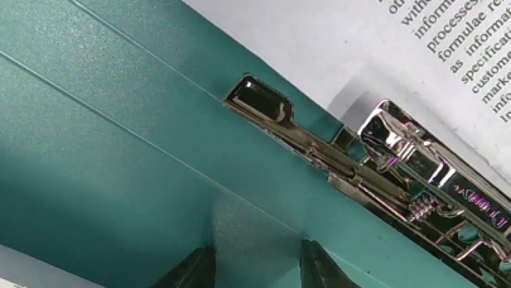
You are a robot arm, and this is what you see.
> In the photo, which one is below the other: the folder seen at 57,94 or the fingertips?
The fingertips.
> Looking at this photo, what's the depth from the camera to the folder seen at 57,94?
Approx. 0.119 m.
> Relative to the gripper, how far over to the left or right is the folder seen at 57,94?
Left 0.046 m.
